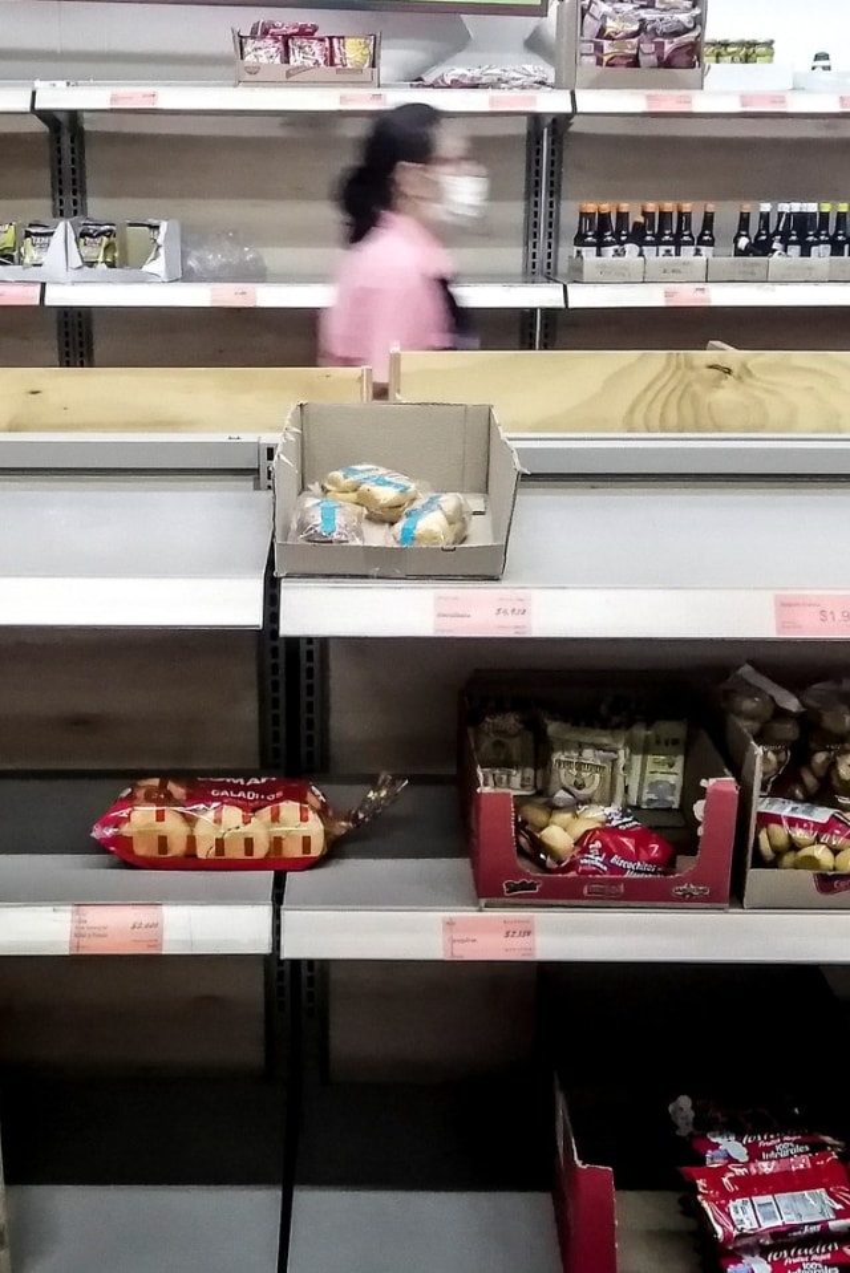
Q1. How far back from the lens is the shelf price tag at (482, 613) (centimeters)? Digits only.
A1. 191.9

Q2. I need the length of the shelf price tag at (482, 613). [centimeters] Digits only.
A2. 9.9

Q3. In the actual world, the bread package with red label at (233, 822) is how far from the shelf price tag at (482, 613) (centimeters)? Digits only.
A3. 46.0

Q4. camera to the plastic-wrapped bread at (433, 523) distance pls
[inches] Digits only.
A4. 78.5

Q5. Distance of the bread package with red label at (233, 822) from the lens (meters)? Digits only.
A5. 2.185

